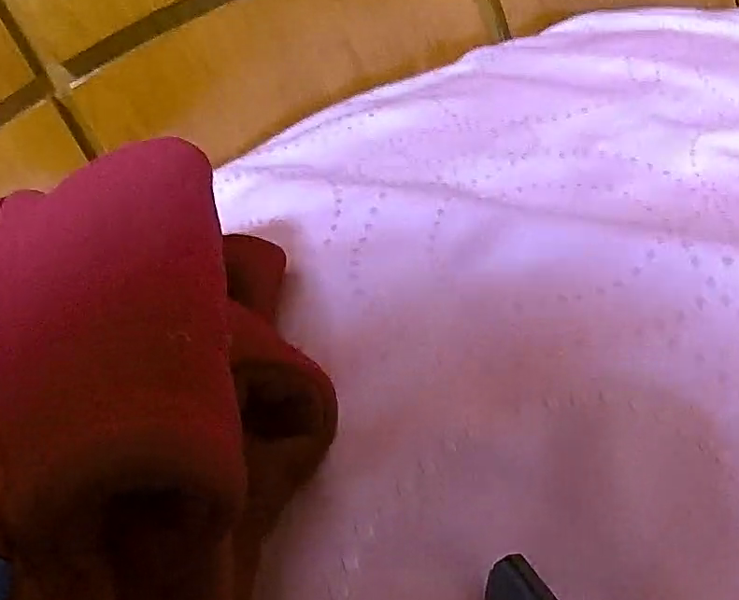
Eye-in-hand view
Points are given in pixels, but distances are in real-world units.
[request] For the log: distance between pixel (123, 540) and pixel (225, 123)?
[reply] approx. 42.6 centimeters
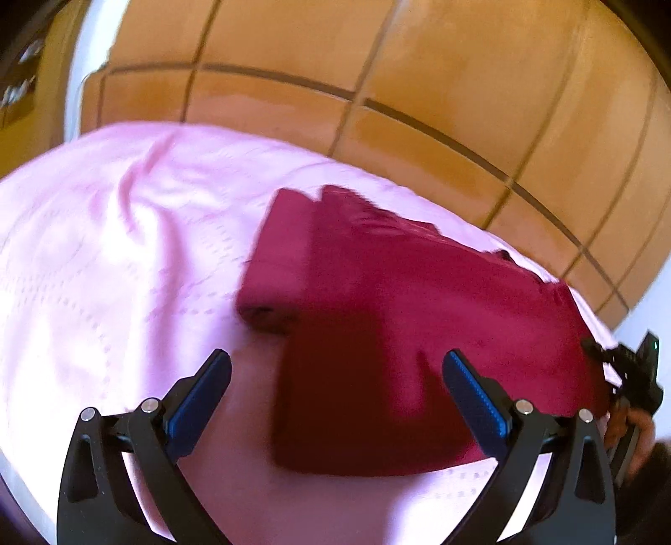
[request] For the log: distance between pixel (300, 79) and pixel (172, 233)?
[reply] approx. 41.2 centimeters
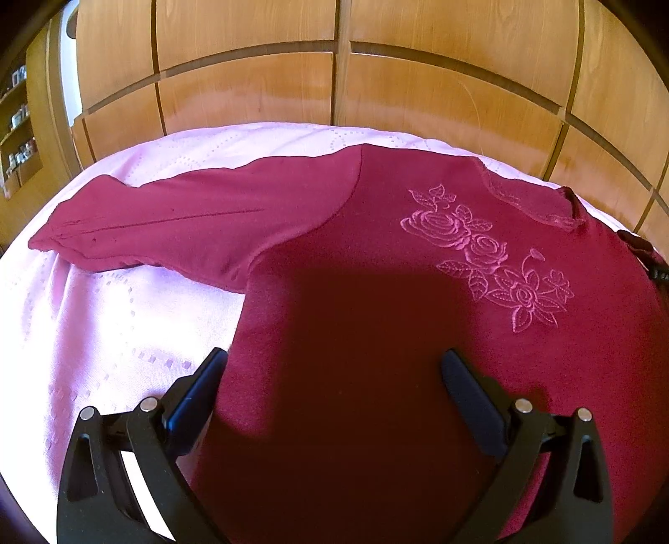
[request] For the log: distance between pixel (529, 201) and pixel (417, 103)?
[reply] approx. 23.6 centimeters
